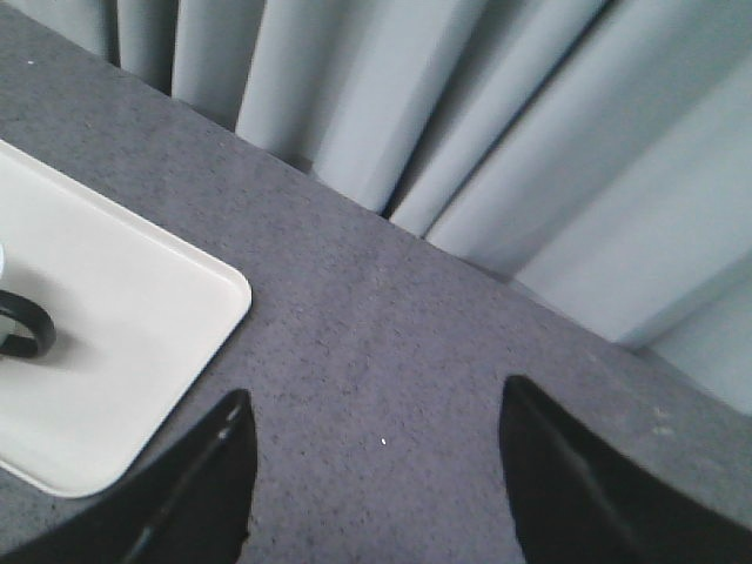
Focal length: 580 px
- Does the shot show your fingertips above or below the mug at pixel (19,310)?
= below
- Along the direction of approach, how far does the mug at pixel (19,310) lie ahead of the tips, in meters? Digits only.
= 0.232
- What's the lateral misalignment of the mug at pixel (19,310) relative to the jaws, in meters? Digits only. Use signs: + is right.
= -0.225
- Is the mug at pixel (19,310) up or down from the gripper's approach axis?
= down
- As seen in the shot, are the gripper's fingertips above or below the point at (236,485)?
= above
